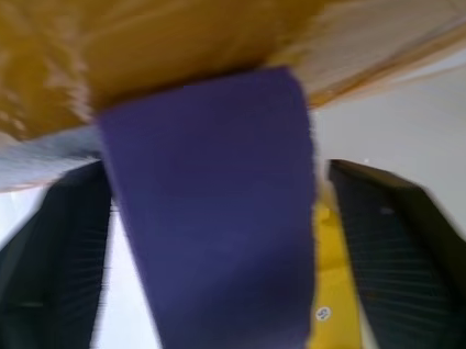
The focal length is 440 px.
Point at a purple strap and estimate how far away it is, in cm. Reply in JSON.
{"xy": [210, 225], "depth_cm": 7.5}
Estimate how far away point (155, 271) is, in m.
0.07
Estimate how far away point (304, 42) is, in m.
0.07
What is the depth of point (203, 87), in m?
0.07
